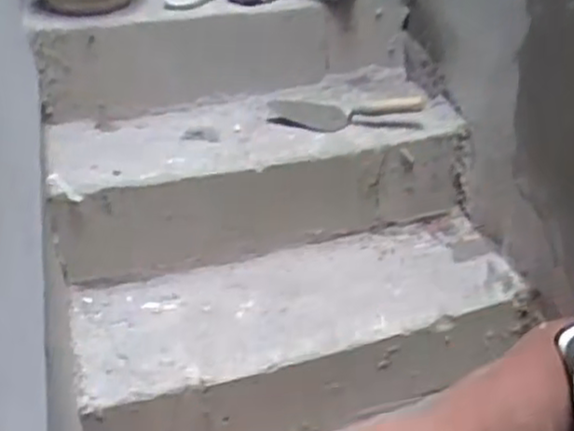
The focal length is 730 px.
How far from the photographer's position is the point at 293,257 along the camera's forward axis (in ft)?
4.781

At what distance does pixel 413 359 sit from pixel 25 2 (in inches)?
43.66

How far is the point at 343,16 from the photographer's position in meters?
1.670

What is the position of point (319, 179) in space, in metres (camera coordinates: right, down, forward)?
(0.064, -0.071, 1.441)

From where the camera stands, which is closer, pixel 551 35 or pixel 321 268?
pixel 551 35

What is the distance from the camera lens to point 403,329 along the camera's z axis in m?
1.298

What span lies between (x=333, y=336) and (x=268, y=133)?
0.433m

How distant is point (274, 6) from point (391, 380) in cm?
81.5

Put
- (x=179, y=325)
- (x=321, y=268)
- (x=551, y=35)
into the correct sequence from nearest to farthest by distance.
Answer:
1. (x=551, y=35)
2. (x=179, y=325)
3. (x=321, y=268)

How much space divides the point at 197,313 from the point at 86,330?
19.2cm

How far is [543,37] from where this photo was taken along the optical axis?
3.624 ft

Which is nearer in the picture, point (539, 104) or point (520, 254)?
point (539, 104)

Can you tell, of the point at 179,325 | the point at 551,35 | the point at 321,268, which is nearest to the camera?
the point at 551,35

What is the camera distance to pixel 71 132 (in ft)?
4.879

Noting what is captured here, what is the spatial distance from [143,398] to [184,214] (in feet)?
1.179

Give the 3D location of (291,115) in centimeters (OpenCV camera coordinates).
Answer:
(0.9, -20.6, 150.5)

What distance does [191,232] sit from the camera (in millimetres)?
1390

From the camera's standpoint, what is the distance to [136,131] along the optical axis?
1471mm

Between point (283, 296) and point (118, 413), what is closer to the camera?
point (118, 413)

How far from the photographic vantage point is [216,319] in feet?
4.313

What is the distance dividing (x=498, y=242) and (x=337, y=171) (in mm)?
341

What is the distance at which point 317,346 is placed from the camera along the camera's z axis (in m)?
1.261

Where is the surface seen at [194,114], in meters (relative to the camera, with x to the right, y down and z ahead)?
(-0.195, -0.213, 1.546)
